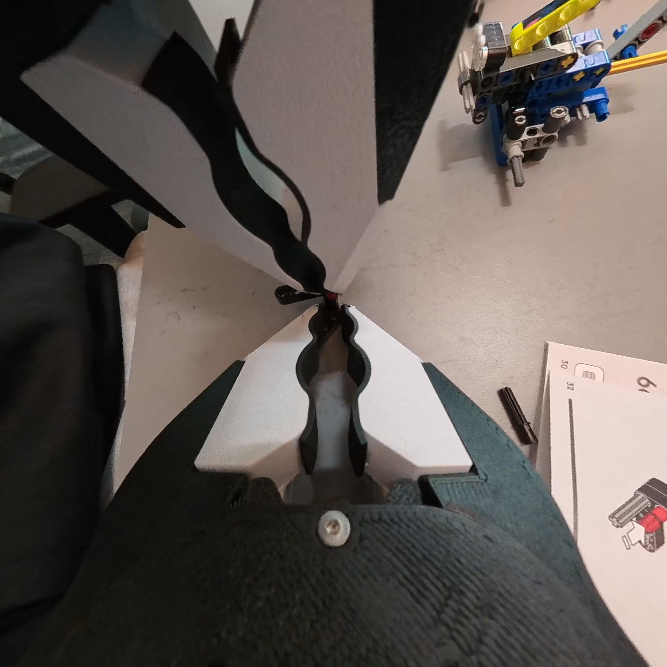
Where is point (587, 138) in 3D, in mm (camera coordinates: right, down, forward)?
(136, -104, 150)

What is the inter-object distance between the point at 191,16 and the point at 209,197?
39 millimetres

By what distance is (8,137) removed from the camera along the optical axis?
200.1 cm

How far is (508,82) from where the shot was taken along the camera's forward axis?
0.132m

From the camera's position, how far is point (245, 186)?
0.081 metres

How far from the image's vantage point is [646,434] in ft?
0.351

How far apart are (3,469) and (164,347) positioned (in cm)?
10.9

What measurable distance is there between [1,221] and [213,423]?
28.9 cm

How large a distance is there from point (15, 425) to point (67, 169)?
0.312 metres

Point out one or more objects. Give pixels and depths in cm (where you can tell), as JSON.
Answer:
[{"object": "red pin", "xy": [330, 296]}, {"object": "black axle", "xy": [518, 415], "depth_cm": 11.9}, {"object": "instruction booklet", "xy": [613, 469], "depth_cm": 10.4}]

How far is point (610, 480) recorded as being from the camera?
0.335ft

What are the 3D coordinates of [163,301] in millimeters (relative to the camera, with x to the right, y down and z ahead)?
(-117, -22, 192)

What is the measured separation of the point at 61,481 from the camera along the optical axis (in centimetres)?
17.5

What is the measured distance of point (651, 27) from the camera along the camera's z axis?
0.425 feet

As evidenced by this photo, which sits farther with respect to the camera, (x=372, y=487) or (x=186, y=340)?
(x=186, y=340)

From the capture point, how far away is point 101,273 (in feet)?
0.812

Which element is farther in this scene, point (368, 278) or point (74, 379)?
point (74, 379)

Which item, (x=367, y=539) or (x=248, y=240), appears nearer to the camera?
(x=367, y=539)
